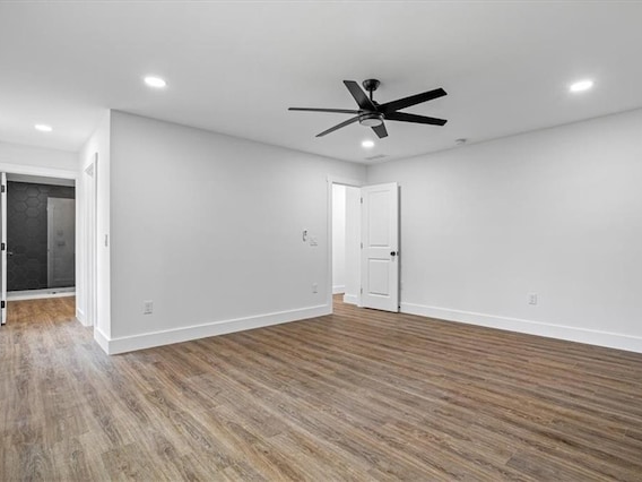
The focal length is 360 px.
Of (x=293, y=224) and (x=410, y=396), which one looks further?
(x=293, y=224)

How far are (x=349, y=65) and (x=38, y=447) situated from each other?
3.32 metres

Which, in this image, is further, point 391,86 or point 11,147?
point 11,147

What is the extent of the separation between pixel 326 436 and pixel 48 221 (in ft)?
29.3

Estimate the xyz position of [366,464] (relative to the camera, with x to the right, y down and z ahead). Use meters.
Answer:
(0.25, 1.21, 1.97)

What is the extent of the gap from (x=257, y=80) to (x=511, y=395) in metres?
3.39

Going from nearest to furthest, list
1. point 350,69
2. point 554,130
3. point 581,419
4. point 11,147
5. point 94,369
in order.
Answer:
point 581,419, point 350,69, point 94,369, point 554,130, point 11,147

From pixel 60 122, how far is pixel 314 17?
380 cm

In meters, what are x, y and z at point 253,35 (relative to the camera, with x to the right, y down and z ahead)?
(-0.46, -1.43, 2.55)

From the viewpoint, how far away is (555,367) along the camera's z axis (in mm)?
3405

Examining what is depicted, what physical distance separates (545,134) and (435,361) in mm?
3211

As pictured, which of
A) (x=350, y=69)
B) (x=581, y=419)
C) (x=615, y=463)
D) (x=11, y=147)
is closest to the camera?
(x=615, y=463)

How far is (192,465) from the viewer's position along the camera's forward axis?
2.00m

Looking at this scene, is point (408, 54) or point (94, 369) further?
point (94, 369)

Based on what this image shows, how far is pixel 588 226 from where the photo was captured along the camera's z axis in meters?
4.16

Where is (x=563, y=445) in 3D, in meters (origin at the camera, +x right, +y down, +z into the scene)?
(1.45, 1.22, 2.11)

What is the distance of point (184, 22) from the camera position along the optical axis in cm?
240

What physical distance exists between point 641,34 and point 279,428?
3626mm

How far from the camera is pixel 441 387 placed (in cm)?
297

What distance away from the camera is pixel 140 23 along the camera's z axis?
242 centimetres

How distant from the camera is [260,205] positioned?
527 cm

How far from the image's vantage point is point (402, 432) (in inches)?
89.9

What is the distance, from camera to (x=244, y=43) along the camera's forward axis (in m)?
2.65
